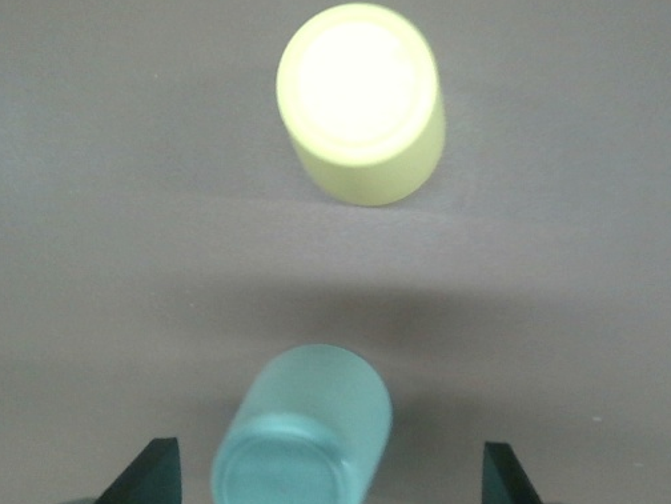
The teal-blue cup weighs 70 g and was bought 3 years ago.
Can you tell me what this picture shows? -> A pale yellow-green cup and a teal-blue cup sit on a grey surface, with the dark tips of a gripper at the bottom edge.
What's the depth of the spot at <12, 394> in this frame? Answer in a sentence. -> The range from the camera to the spot at <12, 394> is 28.8 centimeters.
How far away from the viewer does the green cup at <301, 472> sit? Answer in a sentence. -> The photo places the green cup at <301, 472> at a depth of 18.1 centimeters.
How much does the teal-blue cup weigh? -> 70 g
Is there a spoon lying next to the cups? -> No, there is no spoon in view.
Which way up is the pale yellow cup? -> It is upside down, with its base facing up.
